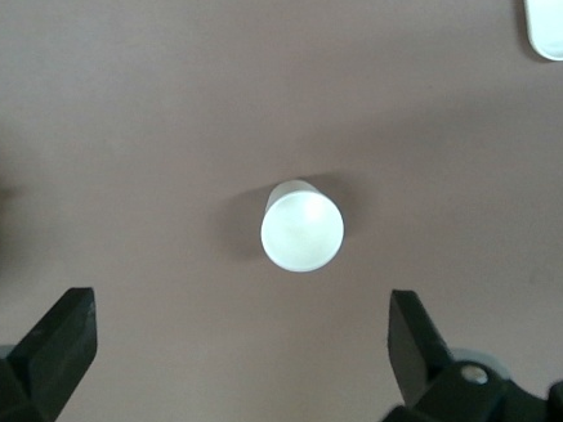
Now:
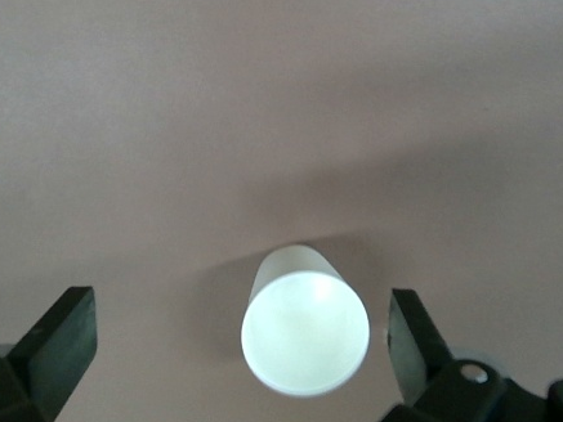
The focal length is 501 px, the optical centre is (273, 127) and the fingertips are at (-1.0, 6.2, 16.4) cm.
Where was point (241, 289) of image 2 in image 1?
[258, 209]
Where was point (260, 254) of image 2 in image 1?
[271, 185]
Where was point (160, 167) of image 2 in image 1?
[201, 125]
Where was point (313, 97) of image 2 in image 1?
[311, 76]
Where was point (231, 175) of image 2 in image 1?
[251, 131]
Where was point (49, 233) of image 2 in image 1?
[124, 170]
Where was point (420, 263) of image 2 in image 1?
[383, 194]
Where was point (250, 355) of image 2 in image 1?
[266, 246]
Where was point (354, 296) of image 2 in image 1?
[335, 209]
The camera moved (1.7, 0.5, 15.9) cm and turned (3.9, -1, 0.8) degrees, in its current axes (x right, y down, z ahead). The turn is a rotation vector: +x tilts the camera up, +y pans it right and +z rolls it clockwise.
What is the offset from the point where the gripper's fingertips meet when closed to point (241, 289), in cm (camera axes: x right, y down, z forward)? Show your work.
In image 1: (258, 209)
Lens distortion: small
With the camera's turn undone = (258, 209) rotated by (-3.9, 1, -0.8) degrees = (268, 245)
Disparity in y = 245 - 289 = -44 px
Pixels from centre = 245 - 127 = 118 px
Depth = (focal length * move down - pixels from centre * move ahead) / disparity = (501 * 0.5 - 118 * 15.9) / (-44) = (250.5 - 1876.2) / (-44) = -1625.7 / (-44) = 36.9 cm
Right of the camera = (x - centre x) * depth / focal length = (241 - 273) * 36.9 / 501 = -2.4 cm
Down from the camera = (y - centre y) * depth / focal length = (289 - 127) * 36.9 / 501 = 11.9 cm
From the fingertips = (right, down, depth) - fingertips = (-2.4, 11.9, 36.9) - (-1.0, 6.2, 16.4) = (-1.4, 5.7, 20.5) cm
Would closing now pinch that exact spot? no
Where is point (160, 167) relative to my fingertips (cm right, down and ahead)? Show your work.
In image 1: (201, 125)
Lens distortion: small
With the camera's turn undone = (201, 125) rotated by (-3.9, 1, -0.8) degrees = (210, 160)
Disparity in x = 210 - 160 = 50 px
Pixels from centre = 210 - 273 = -63 px
Depth = (focal length * move right - pixels from centre * move ahead) / disparity = (501 * 1.7 - (-63) * 15.9) / 50 = (851.7 - (-1001.7)) / 50 = 1853.4 / 50 = 37.1 cm
Right of the camera = (x - centre x) * depth / focal length = (160 - 273) * 37.1 / 501 = -8.4 cm
Down from the camera = (y - centre y) * depth / focal length = (167 - 127) * 37.1 / 501 = 3.0 cm
From the fingertips = (right, down, depth) - fingertips = (-8.4, 3.0, 37.1) - (-1.0, 6.2, 16.4) = (-7.4, -3.2, 20.7) cm
Would closing now pinch that exact spot? no
